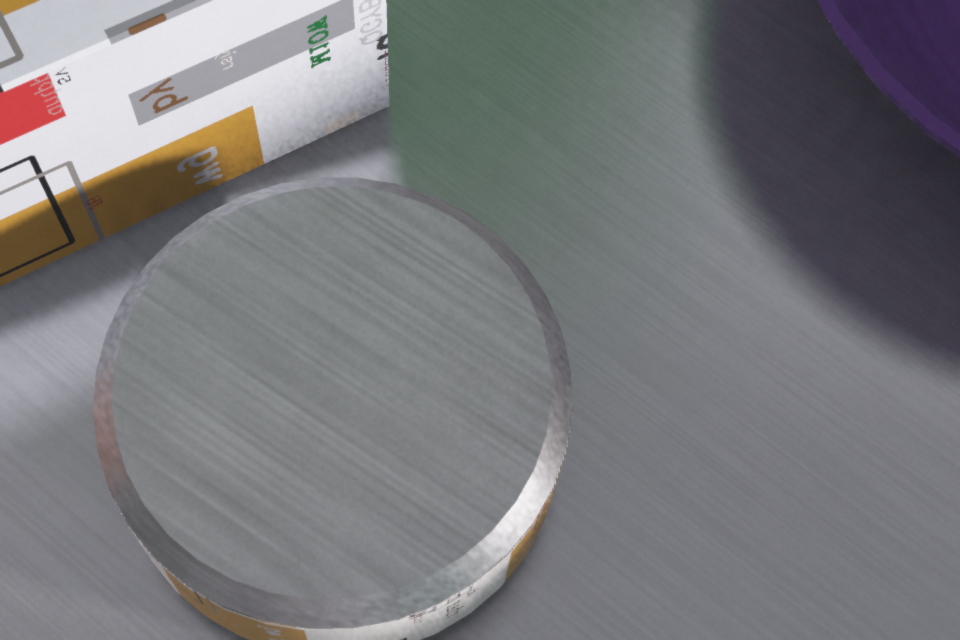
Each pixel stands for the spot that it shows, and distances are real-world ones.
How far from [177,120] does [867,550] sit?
0.156 m

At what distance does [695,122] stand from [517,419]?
3.80 inches

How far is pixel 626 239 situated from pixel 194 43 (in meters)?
0.100

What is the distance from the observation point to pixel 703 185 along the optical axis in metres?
0.329

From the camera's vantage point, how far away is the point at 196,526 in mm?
262

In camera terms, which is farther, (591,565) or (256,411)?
(591,565)

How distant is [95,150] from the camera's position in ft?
0.948

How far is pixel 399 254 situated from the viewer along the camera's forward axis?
11.11 inches

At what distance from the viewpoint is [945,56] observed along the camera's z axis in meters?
0.339

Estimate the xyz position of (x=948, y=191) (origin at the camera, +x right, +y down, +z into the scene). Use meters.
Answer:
(0.100, -0.027, 0.331)

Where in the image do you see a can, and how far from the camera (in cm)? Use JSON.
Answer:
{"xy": [334, 412], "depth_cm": 27.0}

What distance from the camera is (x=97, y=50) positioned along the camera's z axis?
263mm

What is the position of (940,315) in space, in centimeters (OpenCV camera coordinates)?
(9.5, -0.1, 32.0)

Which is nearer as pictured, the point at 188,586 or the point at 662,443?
the point at 188,586

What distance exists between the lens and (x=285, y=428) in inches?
10.59

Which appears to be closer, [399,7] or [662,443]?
[662,443]

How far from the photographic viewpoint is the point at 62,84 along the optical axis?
0.266 meters

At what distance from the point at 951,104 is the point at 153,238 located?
0.554 feet
